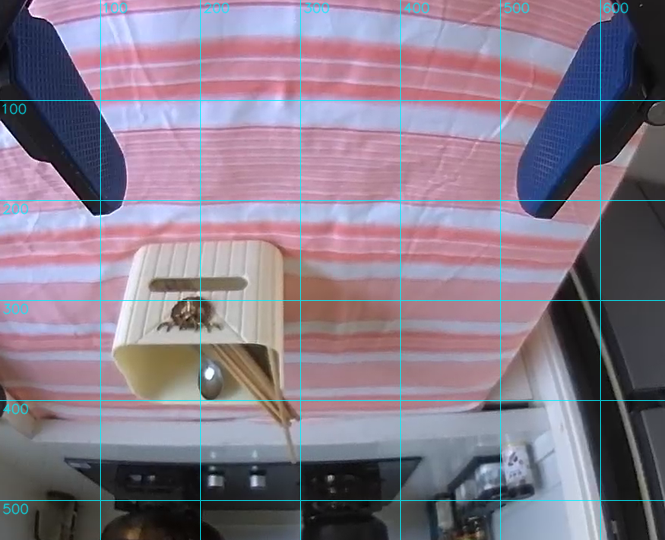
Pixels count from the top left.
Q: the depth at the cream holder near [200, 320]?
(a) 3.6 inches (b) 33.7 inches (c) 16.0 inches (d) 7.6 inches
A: c
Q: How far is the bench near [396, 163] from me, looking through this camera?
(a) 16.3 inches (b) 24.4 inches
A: a
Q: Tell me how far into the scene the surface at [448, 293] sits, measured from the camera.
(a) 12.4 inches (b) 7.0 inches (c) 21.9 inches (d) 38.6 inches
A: c
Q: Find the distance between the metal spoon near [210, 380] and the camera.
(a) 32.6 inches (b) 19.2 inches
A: b
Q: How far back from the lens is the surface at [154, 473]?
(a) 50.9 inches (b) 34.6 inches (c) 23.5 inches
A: b
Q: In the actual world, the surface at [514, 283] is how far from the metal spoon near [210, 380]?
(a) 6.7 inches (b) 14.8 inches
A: b
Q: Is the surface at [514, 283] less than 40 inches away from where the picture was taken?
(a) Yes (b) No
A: a
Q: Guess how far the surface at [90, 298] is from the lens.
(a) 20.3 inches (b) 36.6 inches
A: a
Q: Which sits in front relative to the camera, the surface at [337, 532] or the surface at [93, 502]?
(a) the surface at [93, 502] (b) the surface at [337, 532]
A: b
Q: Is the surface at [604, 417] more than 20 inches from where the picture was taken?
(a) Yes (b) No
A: a
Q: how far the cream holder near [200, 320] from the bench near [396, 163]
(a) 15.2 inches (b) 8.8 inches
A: b
